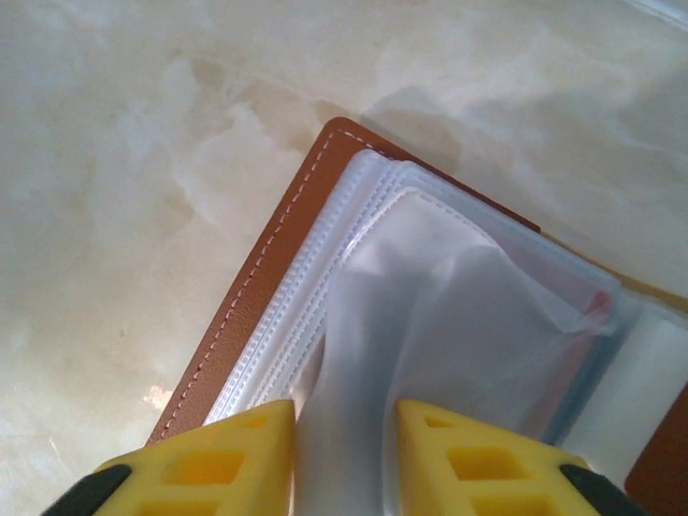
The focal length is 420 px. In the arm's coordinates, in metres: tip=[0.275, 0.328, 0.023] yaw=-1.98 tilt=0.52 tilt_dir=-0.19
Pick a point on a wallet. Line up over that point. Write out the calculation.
Wallet: pixel (658, 478)
Going straight down, the gripper lands at: (347, 422)
Offset right in the image ≈ 0.070 m
Offset up in the image ≈ -0.012 m
Image right, in the arm's axes = (cos(yaw), sin(yaw)) = (cos(-1.98), sin(-1.98)) = (-0.398, -0.917)
Image up, in the arm's axes = (-sin(yaw), cos(yaw)) = (0.917, -0.398)
Move = offset right × image right + offset up × image up = 0.070 × (-0.398, -0.917) + (-0.012) × (0.917, -0.398) = (-0.039, -0.059) m
New position = tip + move = (0.275, 0.328) + (-0.039, -0.059) = (0.236, 0.269) m
Distance to move = √((-0.039)² + (-0.059)²) = 0.071 m
Already lined up (within 0.02 m)? 0.071 ≥ 0.02, so no
